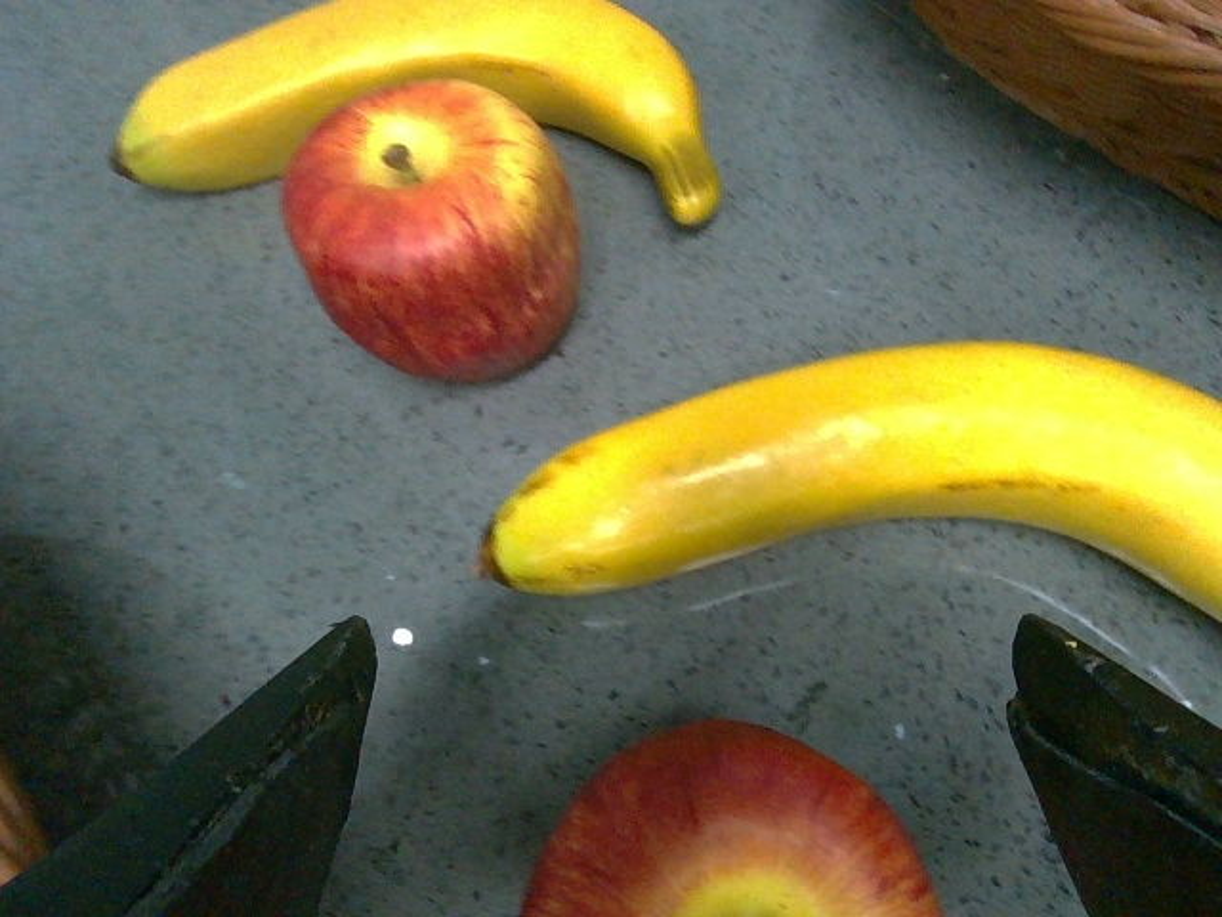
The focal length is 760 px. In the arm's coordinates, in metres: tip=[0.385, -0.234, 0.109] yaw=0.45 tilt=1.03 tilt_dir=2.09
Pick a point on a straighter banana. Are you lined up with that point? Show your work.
Straighter banana: at (1096, 449)
Spot straight below the gripper: (680, 738)
Offset right in the image ≈ 0.090 m
Offset up in the image ≈ 0.052 m
Image right, in the arm's axes = (cos(yaw), sin(yaw)) = (cos(0.45), sin(0.45)) = (0.900, 0.435)
Image up, in the arm's axes = (-sin(yaw), cos(yaw)) = (-0.435, 0.900)
Move = offset right × image right + offset up × image up = 0.090 × (0.900, 0.435) + 0.052 × (-0.435, 0.900) = (0.058, 0.086) m
New position = tip + move = (0.385, -0.234) + (0.058, 0.086) = (0.443, -0.148) m
Distance to move = √(0.058² + 0.086²) = 0.104 m
Lined up (within 0.02 m)? 0.104 ≥ 0.02, so no
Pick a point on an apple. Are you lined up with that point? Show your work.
Apple: at (430, 211)
Spot straight below the gripper: (680, 738)
Offset right in the image ≈ -0.051 m
Offset up in the image ≈ 0.098 m
Image right, in the arm's axes = (cos(yaw), sin(yaw)) = (cos(0.45), sin(0.45)) = (0.900, 0.435)
Image up, in the arm's axes = (-sin(yaw), cos(yaw)) = (-0.435, 0.900)
Move = offset right × image right + offset up × image up = -0.051 × (0.900, 0.435) + 0.098 × (-0.435, 0.900) = (-0.089, 0.066) m
New position = tip + move = (0.385, -0.234) + (-0.089, 0.066) = (0.296, -0.168) m
Distance to move = √((-0.089)² + 0.066²) = 0.111 m
Lined up (within 0.02 m)? 0.111 ≥ 0.02, so no
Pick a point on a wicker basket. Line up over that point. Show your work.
Wicker basket: at (1121, 71)
Spot straight below the gripper: (680, 738)
Offset right in the image ≈ 0.118 m
Offset up in the image ≈ 0.154 m
Image right, in the arm's axes = (cos(yaw), sin(yaw)) = (cos(0.45), sin(0.45)) = (0.900, 0.435)
Image up, in the arm's axes = (-sin(yaw), cos(yaw)) = (-0.435, 0.900)
Move = offset right × image right + offset up × image up = 0.118 × (0.900, 0.435) + 0.154 × (-0.435, 0.900) = (0.039, 0.190) m
New position = tip + move = (0.385, -0.234) + (0.039, 0.190) = (0.424, -0.044) m
Distance to move = √(0.039² + 0.190²) = 0.194 m
Lined up before moving (within 0.02 m)? 0.194 ≥ 0.02, so no
